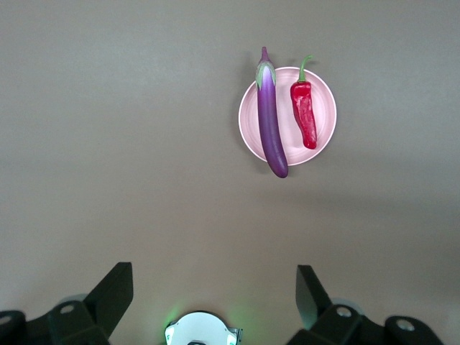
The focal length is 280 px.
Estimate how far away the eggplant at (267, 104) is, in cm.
53.7
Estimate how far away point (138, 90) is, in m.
0.588
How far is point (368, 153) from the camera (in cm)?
60.5
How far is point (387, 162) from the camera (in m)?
0.608
